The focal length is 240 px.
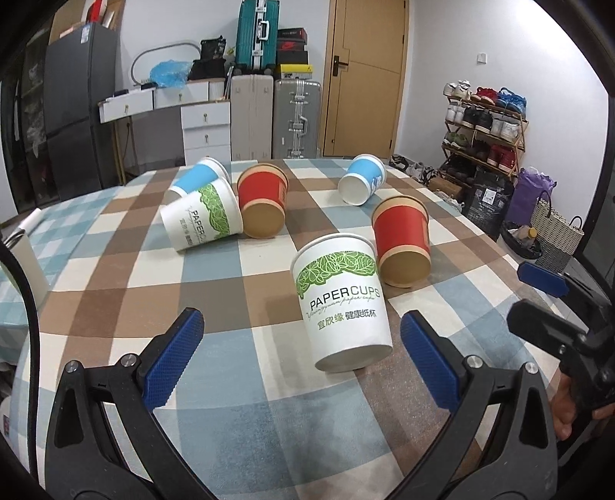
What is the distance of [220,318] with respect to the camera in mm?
188

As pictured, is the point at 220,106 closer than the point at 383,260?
No

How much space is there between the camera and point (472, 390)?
4.9 centimetres

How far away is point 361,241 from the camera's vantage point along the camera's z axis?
17.5 cm

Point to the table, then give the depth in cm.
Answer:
[215,269], 23.8 cm

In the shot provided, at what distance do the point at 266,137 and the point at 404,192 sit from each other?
138.7 cm

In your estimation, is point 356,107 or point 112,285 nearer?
point 112,285

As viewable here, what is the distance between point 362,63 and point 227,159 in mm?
1661

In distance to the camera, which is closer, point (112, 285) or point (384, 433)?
point (384, 433)

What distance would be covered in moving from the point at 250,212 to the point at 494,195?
154.5cm

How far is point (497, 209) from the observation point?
1086 millimetres

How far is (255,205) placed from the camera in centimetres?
25.6

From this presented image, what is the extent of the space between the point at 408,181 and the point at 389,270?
0.39 m

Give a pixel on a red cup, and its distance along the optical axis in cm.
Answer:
[402,244], 20.8 cm

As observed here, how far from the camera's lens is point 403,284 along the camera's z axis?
228 millimetres

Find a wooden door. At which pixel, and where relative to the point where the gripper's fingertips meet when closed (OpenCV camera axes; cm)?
[365, 77], offset (64.6, -169.4, 178.1)

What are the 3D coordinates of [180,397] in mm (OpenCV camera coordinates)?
(-86, 110, 123)

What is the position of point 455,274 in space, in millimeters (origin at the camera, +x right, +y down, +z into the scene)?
(195, 42, 253)

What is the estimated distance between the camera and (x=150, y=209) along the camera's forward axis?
33.7 centimetres

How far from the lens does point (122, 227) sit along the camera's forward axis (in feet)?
0.95
